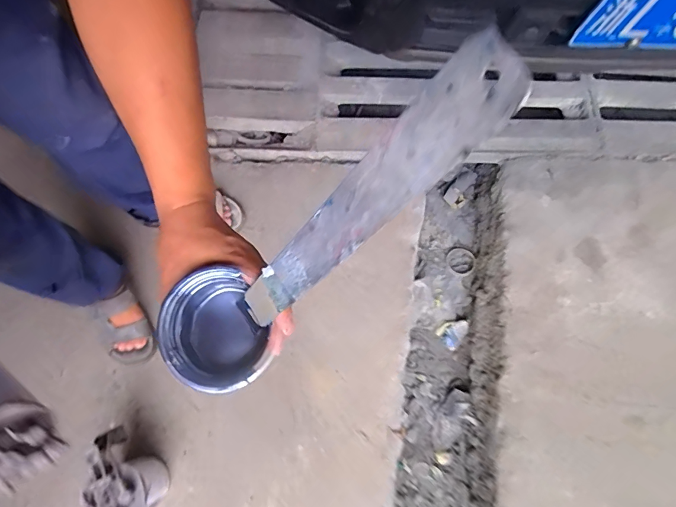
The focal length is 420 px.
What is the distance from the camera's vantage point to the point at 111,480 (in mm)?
742

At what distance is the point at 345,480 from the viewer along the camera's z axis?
0.887 m

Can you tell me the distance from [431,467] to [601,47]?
0.997 meters

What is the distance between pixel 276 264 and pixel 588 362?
966 millimetres

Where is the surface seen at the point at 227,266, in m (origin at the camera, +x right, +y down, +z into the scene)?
(-0.085, 0.010, 0.326)

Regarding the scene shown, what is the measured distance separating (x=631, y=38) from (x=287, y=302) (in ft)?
2.441

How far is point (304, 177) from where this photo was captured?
1.113m

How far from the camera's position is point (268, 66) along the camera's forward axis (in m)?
1.190

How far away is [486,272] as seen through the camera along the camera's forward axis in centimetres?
118.1

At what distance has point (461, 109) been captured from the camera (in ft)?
0.507

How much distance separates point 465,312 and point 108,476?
0.930m

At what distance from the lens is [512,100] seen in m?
0.139

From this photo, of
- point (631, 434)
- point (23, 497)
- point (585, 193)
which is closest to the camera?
point (23, 497)

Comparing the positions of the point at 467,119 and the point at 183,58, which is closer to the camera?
the point at 467,119

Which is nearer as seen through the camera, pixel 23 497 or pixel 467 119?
pixel 467 119

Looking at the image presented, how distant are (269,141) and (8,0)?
2.457ft

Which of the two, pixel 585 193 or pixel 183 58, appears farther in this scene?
pixel 585 193

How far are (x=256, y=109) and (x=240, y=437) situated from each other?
0.823 meters

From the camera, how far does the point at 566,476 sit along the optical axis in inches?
35.83

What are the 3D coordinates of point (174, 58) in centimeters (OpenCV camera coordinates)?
(-12.5, -14.9, 32.4)

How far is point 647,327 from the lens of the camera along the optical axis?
3.330 ft

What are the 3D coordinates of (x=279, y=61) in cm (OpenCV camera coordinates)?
(-16.4, -54.4, 119.8)

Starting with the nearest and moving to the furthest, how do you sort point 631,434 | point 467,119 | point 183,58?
point 467,119, point 183,58, point 631,434
